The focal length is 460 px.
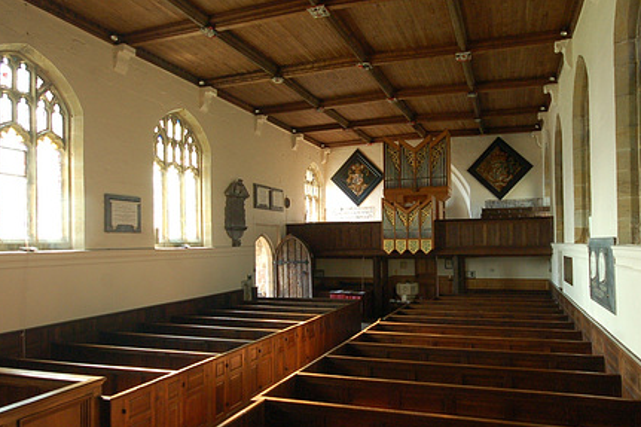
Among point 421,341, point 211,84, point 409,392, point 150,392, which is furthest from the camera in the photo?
point 211,84

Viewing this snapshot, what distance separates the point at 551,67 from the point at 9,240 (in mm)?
8509

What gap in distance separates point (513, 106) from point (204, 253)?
24.3ft

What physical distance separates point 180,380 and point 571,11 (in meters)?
6.36

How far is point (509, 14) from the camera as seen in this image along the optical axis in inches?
236

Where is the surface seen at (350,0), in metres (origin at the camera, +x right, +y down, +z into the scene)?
(0.38, -2.55, 5.56)

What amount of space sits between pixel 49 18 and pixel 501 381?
262 inches

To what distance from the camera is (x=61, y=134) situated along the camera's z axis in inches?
251

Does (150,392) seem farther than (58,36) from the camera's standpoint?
No

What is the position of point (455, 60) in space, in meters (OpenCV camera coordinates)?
(2.32, -2.60, 7.67)

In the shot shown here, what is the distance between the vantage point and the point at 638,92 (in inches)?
140

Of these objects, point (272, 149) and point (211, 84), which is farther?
point (272, 149)

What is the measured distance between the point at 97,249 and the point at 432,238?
6735 millimetres

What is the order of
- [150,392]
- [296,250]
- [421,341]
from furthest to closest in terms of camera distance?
[296,250], [421,341], [150,392]

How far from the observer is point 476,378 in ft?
12.2

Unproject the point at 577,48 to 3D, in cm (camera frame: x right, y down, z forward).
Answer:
(341, -218, 583)

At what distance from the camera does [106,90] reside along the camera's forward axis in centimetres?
686

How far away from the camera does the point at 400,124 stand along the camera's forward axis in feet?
38.2

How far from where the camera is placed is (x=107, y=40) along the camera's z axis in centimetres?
687

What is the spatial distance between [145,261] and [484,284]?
785 centimetres

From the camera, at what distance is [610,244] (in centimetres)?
375

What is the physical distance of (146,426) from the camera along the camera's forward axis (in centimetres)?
404

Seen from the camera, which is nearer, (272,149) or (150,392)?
(150,392)
